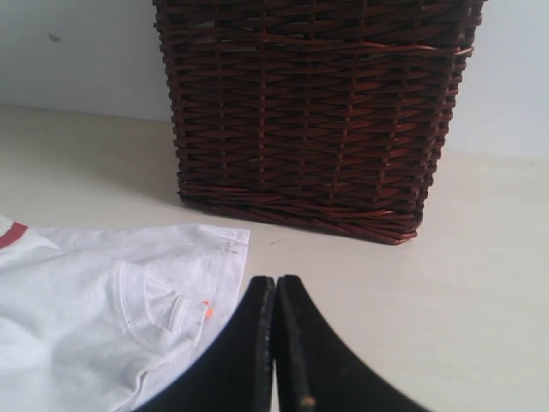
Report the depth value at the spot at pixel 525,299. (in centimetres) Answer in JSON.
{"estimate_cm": 39.7}

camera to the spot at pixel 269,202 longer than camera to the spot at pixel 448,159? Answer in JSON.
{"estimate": false}

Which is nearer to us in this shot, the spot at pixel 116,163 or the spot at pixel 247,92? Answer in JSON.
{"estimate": "spot at pixel 247,92"}

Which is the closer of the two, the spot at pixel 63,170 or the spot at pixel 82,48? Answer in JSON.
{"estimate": "spot at pixel 63,170"}

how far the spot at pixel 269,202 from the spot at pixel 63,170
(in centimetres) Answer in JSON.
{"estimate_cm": 30.2}

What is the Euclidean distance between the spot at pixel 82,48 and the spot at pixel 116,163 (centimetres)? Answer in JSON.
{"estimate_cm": 23.4}

